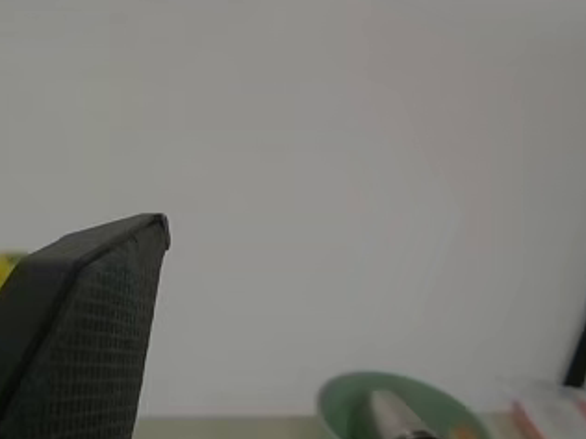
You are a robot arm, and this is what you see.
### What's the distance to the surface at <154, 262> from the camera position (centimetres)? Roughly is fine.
Looks like 10 centimetres.

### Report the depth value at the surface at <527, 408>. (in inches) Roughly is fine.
Somewhere near 28 inches.

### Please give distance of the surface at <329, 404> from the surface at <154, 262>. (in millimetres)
About 484 millimetres.

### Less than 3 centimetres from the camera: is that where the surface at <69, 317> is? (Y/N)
N

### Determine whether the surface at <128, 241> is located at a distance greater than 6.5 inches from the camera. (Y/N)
N

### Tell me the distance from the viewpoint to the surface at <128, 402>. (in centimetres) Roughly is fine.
About 9 centimetres from the camera.

